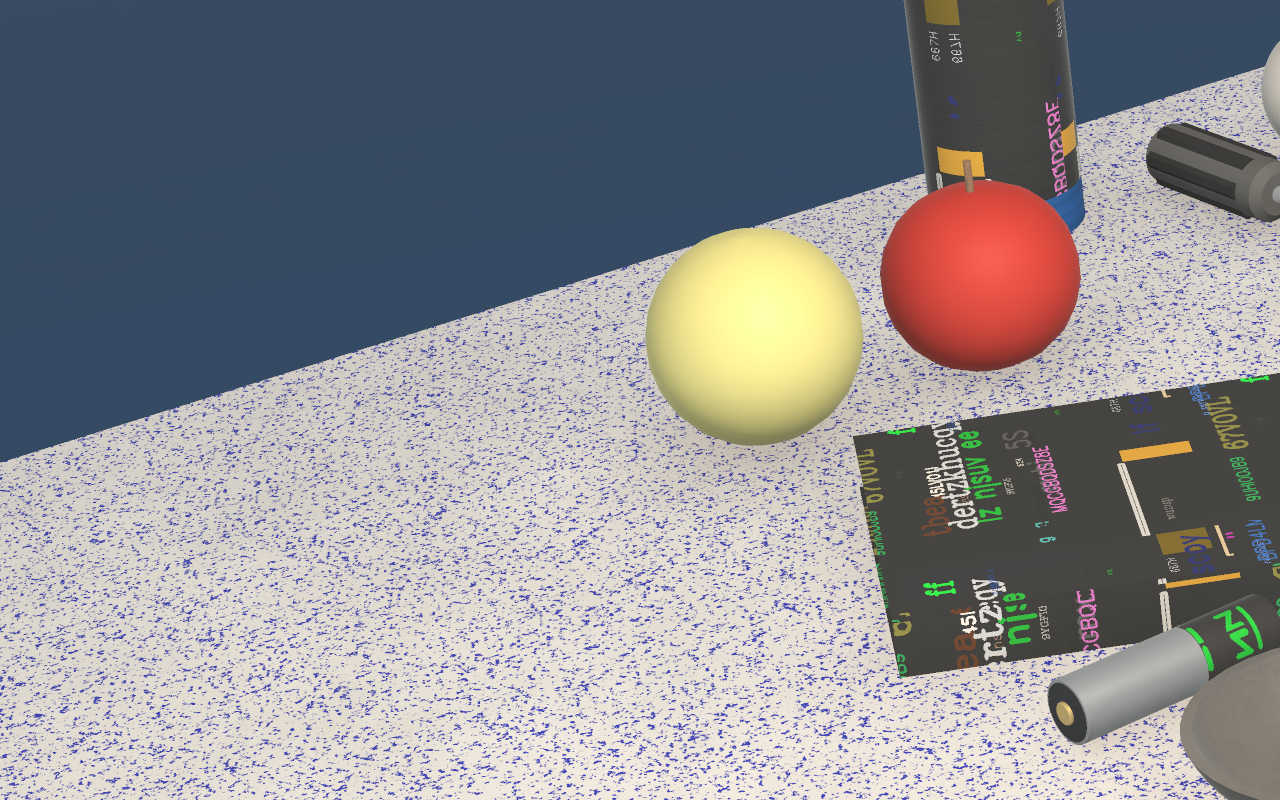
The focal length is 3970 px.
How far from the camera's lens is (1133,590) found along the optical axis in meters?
1.069

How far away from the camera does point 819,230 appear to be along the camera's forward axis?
137.5 cm

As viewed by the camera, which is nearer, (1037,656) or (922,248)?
(1037,656)

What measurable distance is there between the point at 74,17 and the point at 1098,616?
3812mm

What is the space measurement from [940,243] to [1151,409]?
0.310 feet

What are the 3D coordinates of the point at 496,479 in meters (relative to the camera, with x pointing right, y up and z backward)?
(-0.044, -0.025, -1.229)

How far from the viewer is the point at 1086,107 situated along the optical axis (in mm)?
4007

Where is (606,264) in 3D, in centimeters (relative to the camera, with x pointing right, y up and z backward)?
(-3.2, 13.0, -381.3)

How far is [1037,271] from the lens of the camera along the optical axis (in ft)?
3.998

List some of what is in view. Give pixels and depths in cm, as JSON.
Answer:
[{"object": "battery", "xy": [1160, 669], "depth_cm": 103.0}]

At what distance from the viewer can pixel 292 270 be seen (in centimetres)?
391.6

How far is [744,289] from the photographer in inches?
46.70

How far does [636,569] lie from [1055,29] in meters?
0.270

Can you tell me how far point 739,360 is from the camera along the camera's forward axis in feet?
3.886

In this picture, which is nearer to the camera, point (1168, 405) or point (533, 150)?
point (1168, 405)

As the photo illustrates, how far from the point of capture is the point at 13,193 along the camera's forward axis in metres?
4.233

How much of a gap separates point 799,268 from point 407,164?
296.9 cm

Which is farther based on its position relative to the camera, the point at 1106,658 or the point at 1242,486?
the point at 1242,486
